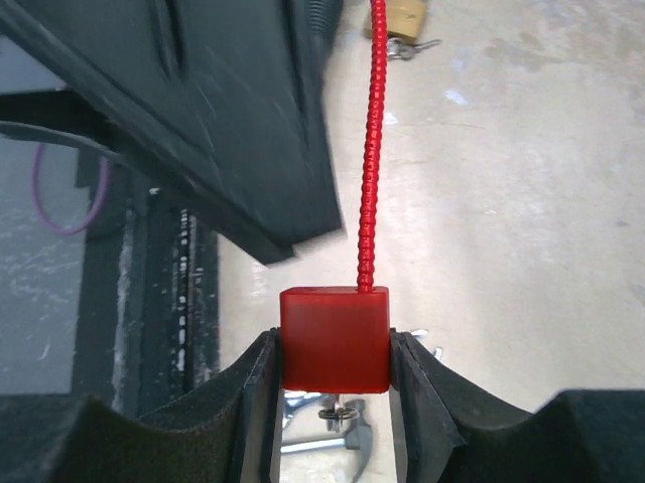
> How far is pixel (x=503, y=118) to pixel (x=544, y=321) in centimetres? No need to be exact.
About 20 cm
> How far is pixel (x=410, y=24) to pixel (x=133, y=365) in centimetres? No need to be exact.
About 43 cm
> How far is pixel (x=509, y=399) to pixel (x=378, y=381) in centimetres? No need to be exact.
About 27 cm
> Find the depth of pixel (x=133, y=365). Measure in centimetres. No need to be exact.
About 42 cm
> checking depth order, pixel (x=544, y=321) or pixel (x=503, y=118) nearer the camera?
Pixel (x=544, y=321)
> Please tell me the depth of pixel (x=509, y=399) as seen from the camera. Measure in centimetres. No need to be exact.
About 35 cm
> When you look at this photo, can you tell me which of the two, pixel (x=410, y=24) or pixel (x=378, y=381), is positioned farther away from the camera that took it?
Pixel (x=410, y=24)
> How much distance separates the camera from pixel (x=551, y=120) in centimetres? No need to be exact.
About 40 cm
